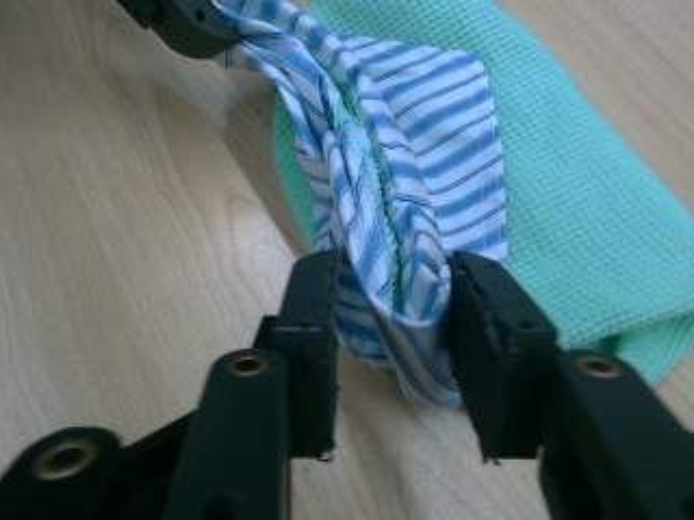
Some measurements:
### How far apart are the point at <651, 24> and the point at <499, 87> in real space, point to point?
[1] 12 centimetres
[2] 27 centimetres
1

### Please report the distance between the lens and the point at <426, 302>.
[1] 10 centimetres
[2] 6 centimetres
1

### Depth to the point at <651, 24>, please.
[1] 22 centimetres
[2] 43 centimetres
1

